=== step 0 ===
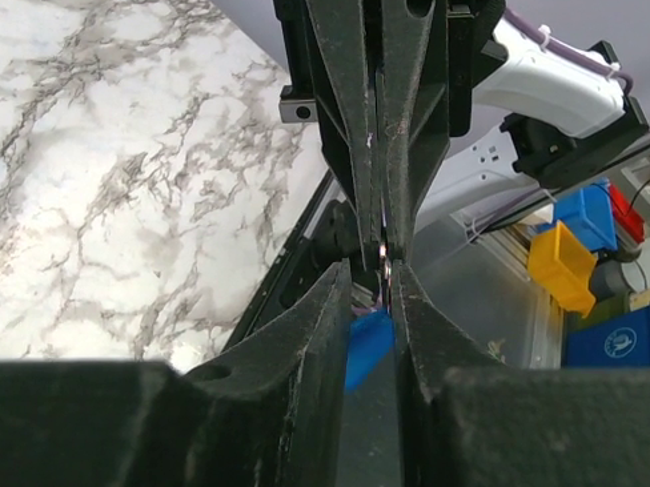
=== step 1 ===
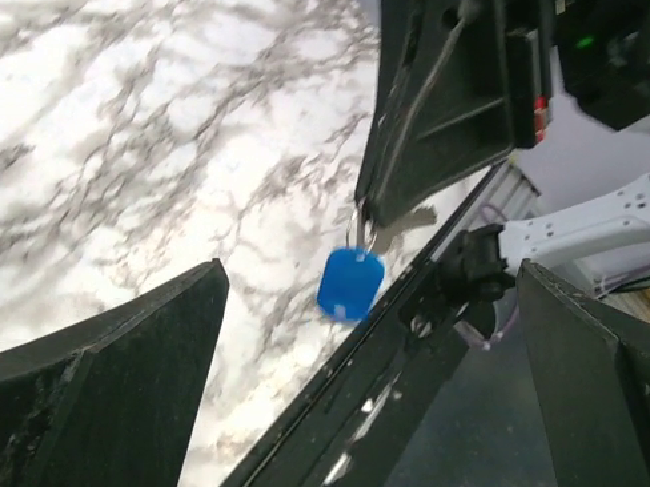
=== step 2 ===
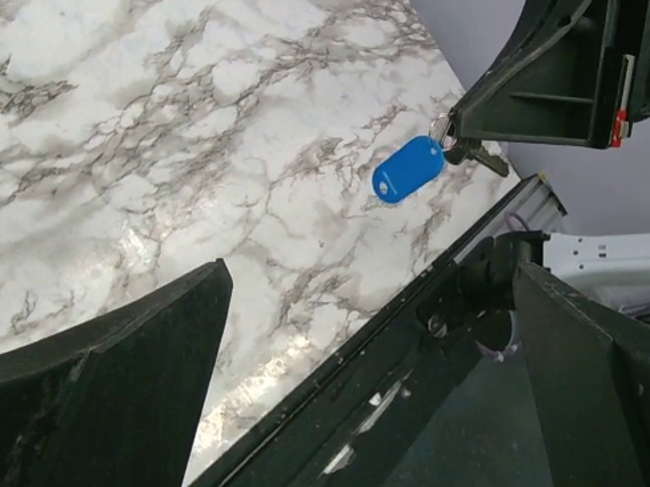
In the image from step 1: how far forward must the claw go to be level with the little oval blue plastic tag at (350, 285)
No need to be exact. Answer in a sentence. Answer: In the gripper's forward direction, the gap from the tips to the little oval blue plastic tag at (350, 285) measures 21 millimeters.
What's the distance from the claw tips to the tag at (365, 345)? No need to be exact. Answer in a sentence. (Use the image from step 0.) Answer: The distance separating the tag at (365, 345) from the fingertips is 19 millimeters.
